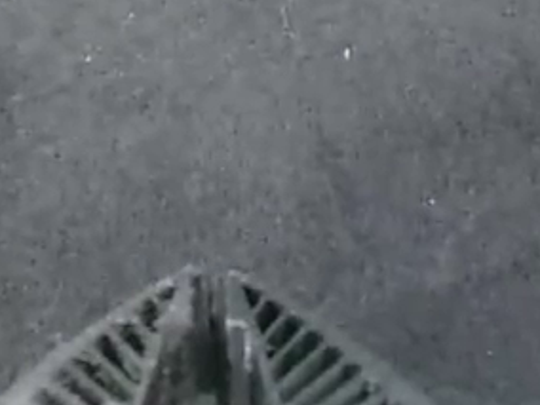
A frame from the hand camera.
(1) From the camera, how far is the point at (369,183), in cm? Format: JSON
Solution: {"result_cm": 15.5}
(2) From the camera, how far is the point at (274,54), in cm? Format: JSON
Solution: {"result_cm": 15.9}
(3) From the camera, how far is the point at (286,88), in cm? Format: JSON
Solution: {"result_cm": 15.8}
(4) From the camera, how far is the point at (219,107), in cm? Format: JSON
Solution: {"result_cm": 15.9}
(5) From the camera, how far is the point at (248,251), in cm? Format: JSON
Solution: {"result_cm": 15.7}
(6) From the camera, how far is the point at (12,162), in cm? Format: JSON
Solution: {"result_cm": 16.2}
